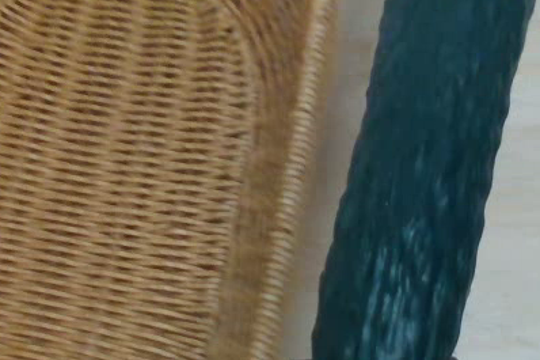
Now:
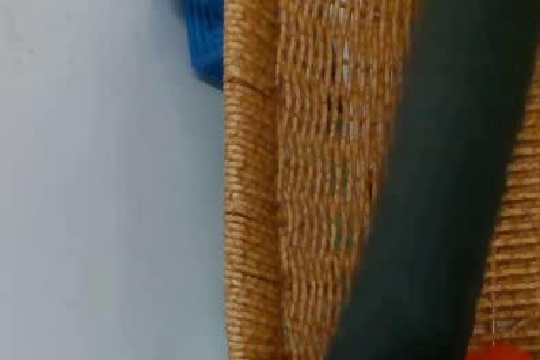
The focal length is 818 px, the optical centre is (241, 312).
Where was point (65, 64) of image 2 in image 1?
out of view
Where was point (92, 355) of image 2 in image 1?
out of view
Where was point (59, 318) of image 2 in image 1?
out of view
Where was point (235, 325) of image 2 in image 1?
out of view
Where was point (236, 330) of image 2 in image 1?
out of view
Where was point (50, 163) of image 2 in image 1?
out of view
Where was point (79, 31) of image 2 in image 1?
out of view
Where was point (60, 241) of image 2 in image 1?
out of view
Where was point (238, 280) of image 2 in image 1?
out of view
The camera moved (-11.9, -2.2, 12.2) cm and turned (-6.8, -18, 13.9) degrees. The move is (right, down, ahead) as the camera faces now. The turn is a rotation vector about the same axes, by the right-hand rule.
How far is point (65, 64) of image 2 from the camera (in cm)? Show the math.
Match in image 1: out of view, so can't triangulate
Estimated depth ≈ 41.2 cm
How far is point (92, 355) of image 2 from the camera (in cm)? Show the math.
Match in image 1: out of view, so can't triangulate
Estimated depth ≈ 40.2 cm
